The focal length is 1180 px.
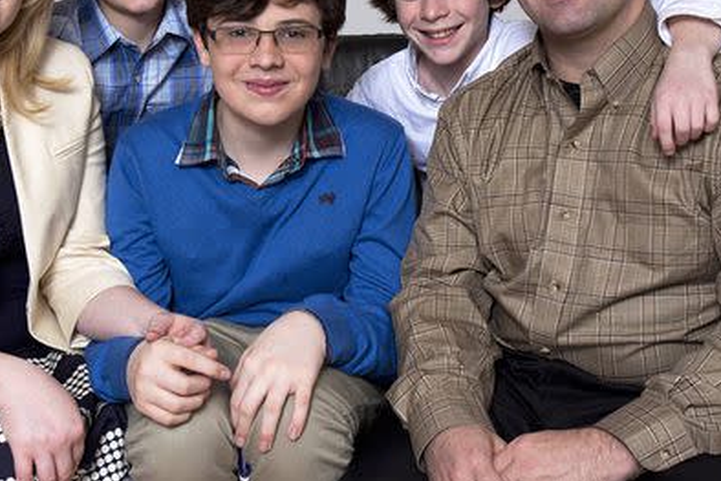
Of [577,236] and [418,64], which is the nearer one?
[577,236]

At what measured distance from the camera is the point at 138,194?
77.1 inches

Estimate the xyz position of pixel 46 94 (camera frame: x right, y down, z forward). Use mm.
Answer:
(-532, -248, 1969)

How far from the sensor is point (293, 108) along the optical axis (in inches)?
73.6

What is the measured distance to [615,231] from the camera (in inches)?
70.6

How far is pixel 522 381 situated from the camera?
1862 mm

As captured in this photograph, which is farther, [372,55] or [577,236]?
[372,55]

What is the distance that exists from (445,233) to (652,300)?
341mm

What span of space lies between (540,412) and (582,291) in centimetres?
19

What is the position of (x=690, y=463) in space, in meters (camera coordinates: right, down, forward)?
(0.44, 0.30, 1.62)

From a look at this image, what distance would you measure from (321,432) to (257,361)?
0.45 ft

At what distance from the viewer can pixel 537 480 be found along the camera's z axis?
1576 mm

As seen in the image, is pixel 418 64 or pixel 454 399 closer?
pixel 454 399

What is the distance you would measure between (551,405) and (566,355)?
0.28ft

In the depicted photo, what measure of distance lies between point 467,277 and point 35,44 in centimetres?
82

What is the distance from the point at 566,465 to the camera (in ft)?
5.19

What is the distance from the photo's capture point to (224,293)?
195cm

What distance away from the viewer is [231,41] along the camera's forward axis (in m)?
1.85

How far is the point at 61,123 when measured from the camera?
1.95 m

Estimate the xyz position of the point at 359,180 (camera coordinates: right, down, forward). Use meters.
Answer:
(0.00, -0.10, 1.94)

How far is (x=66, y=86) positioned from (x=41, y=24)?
0.11 metres
